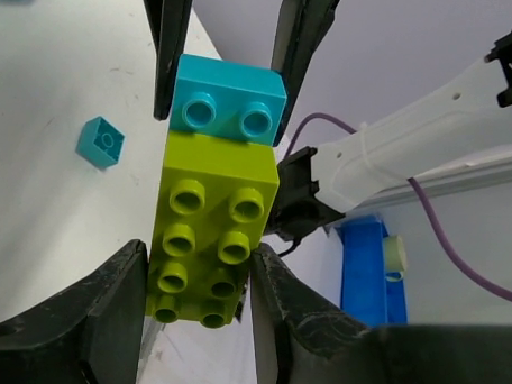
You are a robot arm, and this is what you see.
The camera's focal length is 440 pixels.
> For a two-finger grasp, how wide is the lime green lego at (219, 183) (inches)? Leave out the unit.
1.2
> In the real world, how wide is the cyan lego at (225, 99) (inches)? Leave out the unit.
1.2
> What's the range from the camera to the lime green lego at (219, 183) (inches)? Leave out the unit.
4.6
